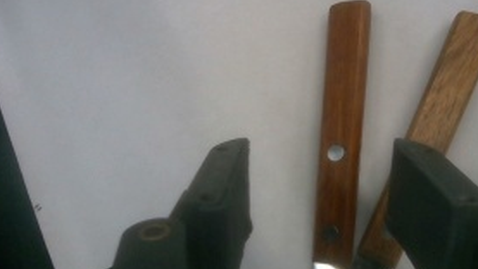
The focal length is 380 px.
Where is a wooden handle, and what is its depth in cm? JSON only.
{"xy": [344, 102], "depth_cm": 13.4}
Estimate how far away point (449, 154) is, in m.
0.138
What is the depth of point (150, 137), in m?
0.152
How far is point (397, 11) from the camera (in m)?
0.154
